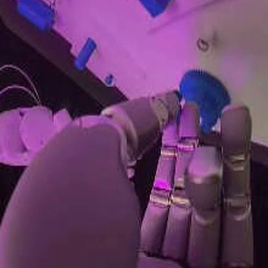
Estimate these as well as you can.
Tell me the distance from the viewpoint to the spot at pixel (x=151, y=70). Estimated at 8.4 in.
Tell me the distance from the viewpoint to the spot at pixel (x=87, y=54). Estimated at 8.7 in.
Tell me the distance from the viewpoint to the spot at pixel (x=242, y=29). Estimated at 3.6 in.
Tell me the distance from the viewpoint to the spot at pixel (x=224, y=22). Estimated at 3.8 in.
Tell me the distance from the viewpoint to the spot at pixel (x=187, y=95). Estimated at 6.8 in.
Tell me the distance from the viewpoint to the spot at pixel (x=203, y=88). Estimated at 6.1 in.
